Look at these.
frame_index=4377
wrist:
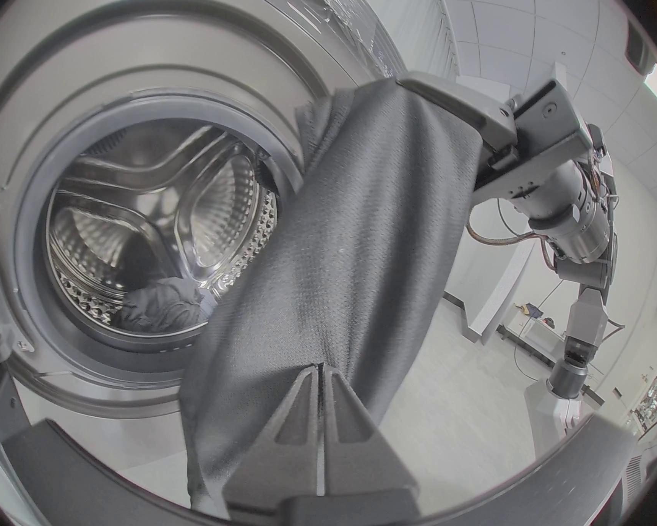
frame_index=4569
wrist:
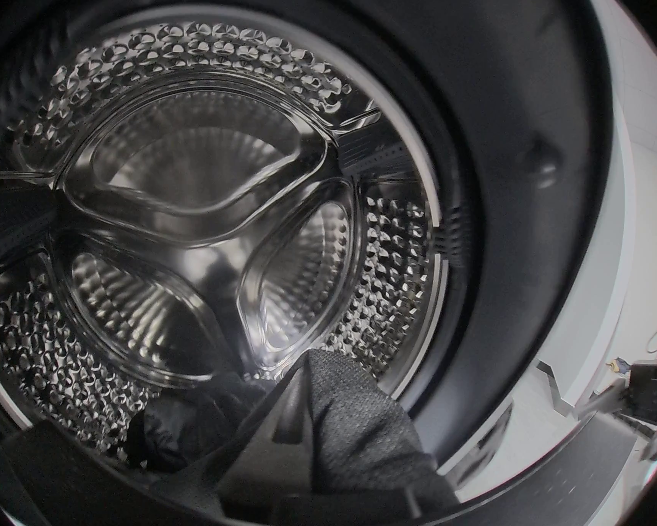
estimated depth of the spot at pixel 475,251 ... 0.100 meters
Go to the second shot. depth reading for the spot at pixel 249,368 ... 0.318 meters
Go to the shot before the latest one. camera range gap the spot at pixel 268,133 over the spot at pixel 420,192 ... 0.065 meters
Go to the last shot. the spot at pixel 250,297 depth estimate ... 0.284 meters
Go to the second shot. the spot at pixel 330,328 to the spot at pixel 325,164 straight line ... 0.303 meters
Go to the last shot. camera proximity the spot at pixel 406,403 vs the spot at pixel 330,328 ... the spot at pixel 406,403
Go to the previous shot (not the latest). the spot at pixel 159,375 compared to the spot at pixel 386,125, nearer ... the spot at pixel 386,125
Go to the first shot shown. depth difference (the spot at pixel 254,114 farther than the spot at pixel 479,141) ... 0.055 meters
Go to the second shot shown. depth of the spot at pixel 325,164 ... 0.297 meters
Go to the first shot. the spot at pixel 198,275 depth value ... 0.460 meters
